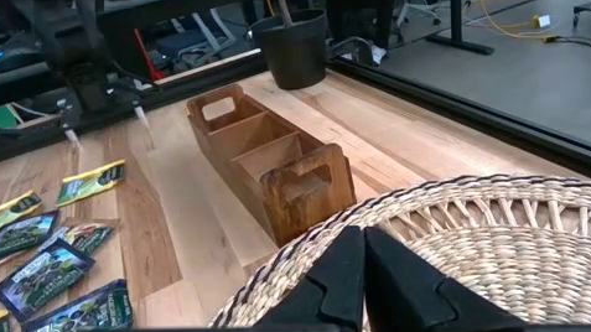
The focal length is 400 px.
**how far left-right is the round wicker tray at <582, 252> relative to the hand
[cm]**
Around 15.3 centimetres to the right.

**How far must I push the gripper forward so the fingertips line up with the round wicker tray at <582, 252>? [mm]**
I'd say 128 millimetres.

